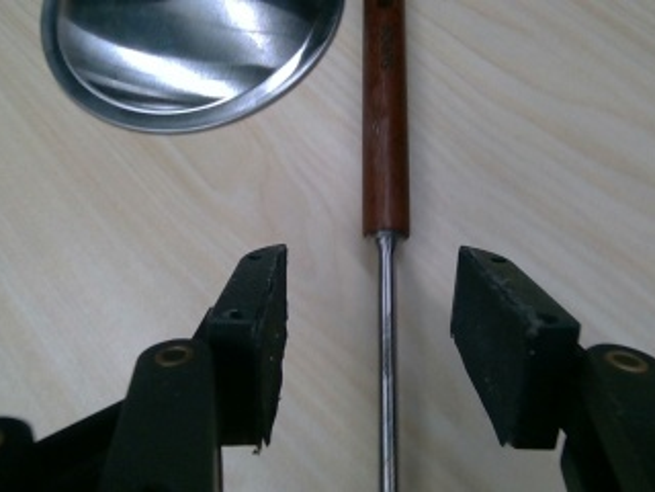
### I'd like the distance from the camera to the handle at [383, 124]. [metres] Format: JSON
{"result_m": 0.173}

### Judge whether the thin metal shaft at [385, 347] lies more than 0.3 meters away from the camera. Format: JSON
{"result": false}

### From the camera, how far is the surface at [248, 437]? [metres] Format: JSON
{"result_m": 0.076}

### How far are the thin metal shaft at [385, 347] and the handle at [383, 124] from each other? [metres] Format: JSON
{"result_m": 0.084}

